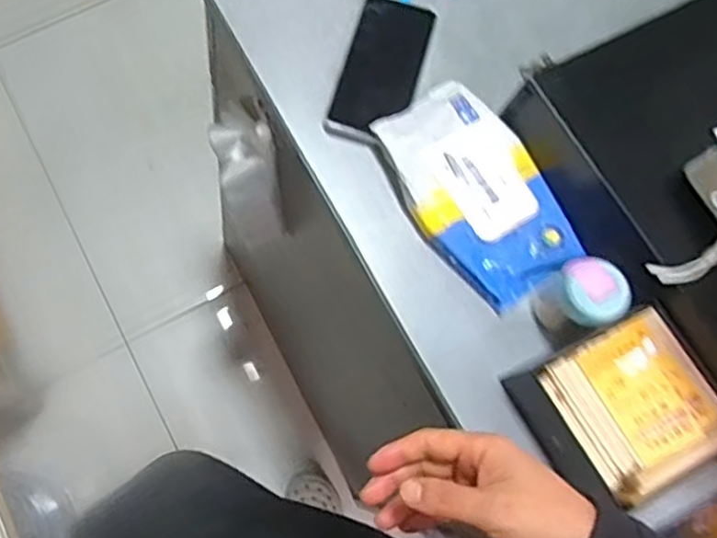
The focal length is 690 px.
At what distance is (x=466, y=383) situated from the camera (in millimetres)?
618

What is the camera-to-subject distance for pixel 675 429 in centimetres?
56.9

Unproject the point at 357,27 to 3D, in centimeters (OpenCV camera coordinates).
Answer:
(-0.5, -23.2, 66.6)

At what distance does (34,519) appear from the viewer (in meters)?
1.006

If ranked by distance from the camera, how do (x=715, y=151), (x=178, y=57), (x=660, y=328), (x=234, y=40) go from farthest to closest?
(x=178, y=57) > (x=234, y=40) > (x=660, y=328) > (x=715, y=151)

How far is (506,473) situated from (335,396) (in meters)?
0.798

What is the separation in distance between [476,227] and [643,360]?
16.0 centimetres

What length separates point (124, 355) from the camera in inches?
53.38

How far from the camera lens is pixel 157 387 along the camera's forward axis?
1.375 m

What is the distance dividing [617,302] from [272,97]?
33.9 cm

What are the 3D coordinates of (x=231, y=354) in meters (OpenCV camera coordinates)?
(-0.273, 0.178, 1.435)

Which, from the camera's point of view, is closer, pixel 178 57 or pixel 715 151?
pixel 715 151

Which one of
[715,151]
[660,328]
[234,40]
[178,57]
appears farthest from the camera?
[178,57]

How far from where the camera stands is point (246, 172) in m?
0.736

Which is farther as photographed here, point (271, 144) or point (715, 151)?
point (271, 144)

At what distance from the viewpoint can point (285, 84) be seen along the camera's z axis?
64.9 cm

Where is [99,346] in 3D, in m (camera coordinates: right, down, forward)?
(-0.524, 0.156, 1.335)

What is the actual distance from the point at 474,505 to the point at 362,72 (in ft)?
1.283

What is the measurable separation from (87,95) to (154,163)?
21.1cm

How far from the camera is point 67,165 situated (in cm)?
145.9

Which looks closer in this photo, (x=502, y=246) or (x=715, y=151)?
(x=715, y=151)

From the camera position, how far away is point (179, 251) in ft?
5.084

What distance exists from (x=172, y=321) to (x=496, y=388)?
0.945 m
